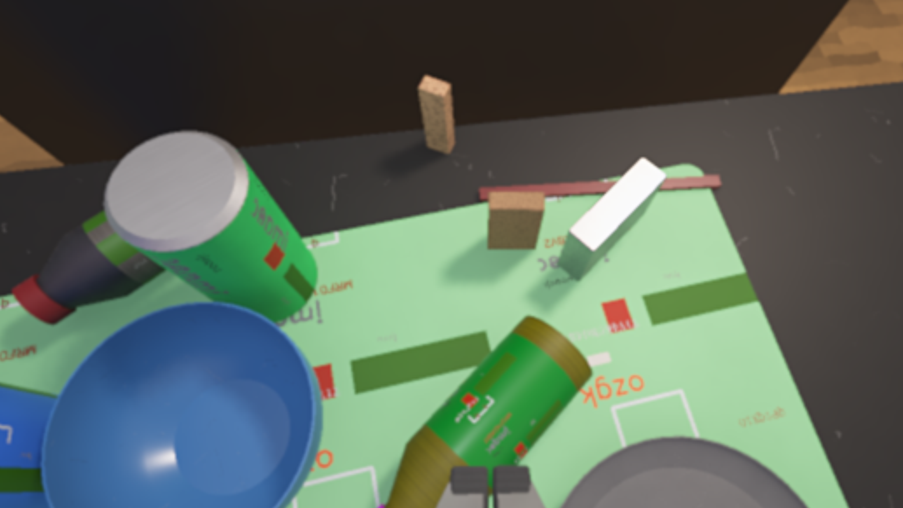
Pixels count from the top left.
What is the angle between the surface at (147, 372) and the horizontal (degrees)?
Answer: 57 deg.
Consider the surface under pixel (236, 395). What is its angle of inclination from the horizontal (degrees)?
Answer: 0 deg.
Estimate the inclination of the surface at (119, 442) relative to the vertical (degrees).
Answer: 37 deg.
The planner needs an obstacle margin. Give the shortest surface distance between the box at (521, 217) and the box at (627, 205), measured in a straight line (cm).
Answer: 2 centimeters.
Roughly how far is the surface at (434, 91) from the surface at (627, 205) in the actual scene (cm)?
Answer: 15 centimeters.
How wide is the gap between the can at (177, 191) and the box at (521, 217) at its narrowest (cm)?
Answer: 12 centimeters.
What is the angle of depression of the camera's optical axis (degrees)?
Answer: 65 deg.
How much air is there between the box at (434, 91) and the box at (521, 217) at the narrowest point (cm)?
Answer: 8 centimeters.
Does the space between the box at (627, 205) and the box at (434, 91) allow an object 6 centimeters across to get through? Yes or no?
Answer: Yes.
